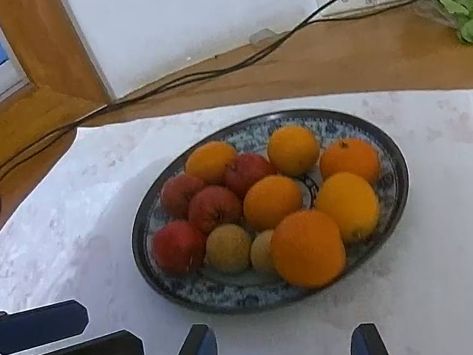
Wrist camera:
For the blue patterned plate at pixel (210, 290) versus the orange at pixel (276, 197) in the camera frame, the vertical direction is down.
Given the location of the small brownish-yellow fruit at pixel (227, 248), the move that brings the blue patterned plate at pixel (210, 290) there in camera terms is 1.1 cm to the right, 2.3 cm up and 0.4 cm back.
